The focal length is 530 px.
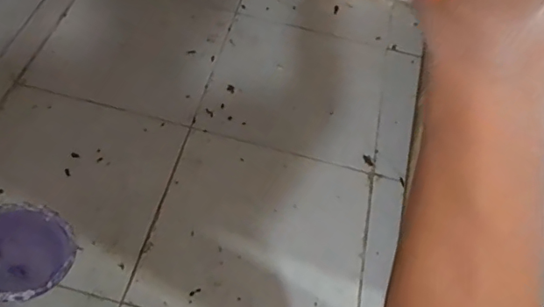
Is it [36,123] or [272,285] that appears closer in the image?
[272,285]

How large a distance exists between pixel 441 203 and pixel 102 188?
867 millimetres

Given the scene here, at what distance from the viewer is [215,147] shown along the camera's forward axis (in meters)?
1.111

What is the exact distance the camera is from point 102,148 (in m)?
1.066

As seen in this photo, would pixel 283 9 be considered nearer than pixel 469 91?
No

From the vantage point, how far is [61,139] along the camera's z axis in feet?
3.468

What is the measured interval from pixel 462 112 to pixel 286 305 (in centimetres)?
75.7

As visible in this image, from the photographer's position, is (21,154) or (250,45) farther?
(250,45)

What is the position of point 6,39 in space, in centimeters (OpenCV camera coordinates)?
(-54.0, -23.3, 105.2)

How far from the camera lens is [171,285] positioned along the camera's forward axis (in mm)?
921

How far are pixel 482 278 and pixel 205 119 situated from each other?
3.082 feet

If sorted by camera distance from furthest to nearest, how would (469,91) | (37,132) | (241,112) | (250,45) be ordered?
1. (250,45)
2. (241,112)
3. (37,132)
4. (469,91)

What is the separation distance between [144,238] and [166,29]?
1.824 ft

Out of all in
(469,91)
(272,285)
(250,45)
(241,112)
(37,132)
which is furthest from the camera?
(250,45)

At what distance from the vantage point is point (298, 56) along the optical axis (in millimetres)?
1286

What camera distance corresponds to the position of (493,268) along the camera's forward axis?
0.249m

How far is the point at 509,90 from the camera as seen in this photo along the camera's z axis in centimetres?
22.2

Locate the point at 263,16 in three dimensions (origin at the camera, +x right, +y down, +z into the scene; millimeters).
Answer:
(-23, -357, 1377)

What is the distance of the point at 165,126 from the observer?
3.683 ft

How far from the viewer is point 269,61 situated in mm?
1272

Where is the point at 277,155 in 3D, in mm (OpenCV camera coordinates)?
(11, 4, 1116)

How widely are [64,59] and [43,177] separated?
0.331 meters

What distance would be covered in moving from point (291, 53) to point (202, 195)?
44.8 cm
